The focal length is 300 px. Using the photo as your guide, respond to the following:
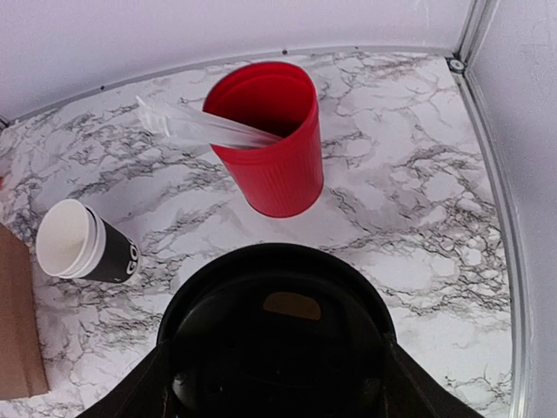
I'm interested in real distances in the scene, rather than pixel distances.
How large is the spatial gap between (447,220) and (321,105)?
0.24 meters

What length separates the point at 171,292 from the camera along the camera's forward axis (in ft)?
1.17

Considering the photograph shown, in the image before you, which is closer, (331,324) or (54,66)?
(331,324)

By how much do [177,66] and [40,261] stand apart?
427mm

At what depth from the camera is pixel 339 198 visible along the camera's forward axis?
364mm

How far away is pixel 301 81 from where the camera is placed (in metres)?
0.27

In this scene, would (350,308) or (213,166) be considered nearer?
(350,308)

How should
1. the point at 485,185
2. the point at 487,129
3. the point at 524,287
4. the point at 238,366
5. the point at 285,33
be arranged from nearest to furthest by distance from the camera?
the point at 238,366 < the point at 524,287 < the point at 485,185 < the point at 487,129 < the point at 285,33

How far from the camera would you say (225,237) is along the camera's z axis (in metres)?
0.37

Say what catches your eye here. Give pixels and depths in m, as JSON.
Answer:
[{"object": "black round lid", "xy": [277, 349], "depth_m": 0.085}]

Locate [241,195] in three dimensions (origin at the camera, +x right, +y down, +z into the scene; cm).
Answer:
(-3.9, -1.5, 38.9)

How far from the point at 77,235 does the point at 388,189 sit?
37.6 centimetres

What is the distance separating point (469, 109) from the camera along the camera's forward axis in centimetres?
39.2

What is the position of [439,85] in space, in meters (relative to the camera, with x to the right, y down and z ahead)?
(0.269, -0.194, 0.404)

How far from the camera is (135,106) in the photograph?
497 millimetres

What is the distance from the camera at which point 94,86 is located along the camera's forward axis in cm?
57.0

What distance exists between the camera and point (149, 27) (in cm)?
44.3

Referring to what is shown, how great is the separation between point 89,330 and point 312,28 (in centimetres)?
59.7
